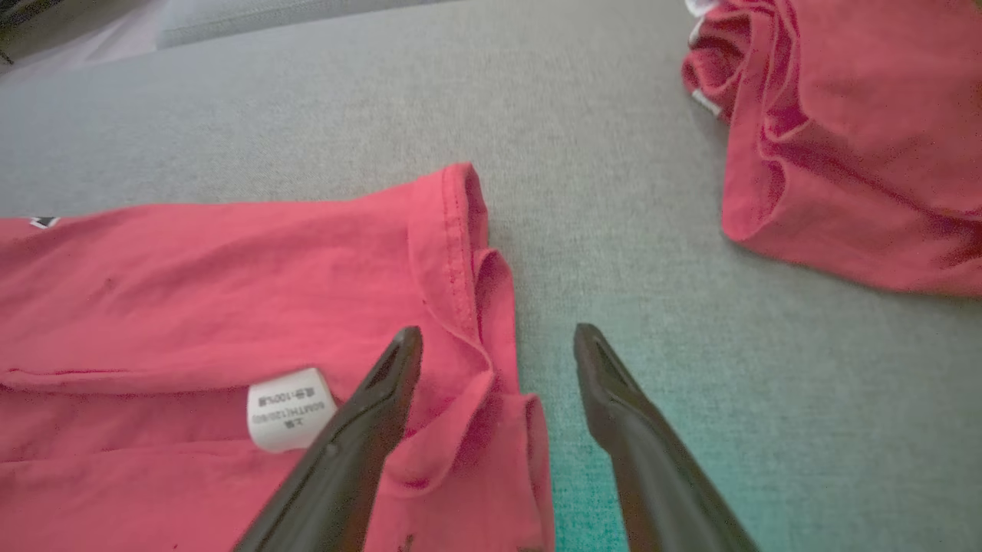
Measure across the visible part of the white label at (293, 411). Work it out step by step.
Real size: about 2.5 cm
Endpoints: (248, 425), (333, 399)
Size in the image = sqrt((333 - 248)^2 + (425 - 399)^2) = 89 px
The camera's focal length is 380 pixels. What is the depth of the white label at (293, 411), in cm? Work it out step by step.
Distance = focal length * real size / size in the image = 380 * 2.5 / 89 = 10.7 cm
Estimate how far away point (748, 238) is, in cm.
13.8
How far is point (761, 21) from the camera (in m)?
0.13
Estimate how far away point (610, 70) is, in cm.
21.0
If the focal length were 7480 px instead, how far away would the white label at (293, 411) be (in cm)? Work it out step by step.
Distance = focal length * real size / size in the image = 7480 * 2.5 / 89 = 210.1 cm
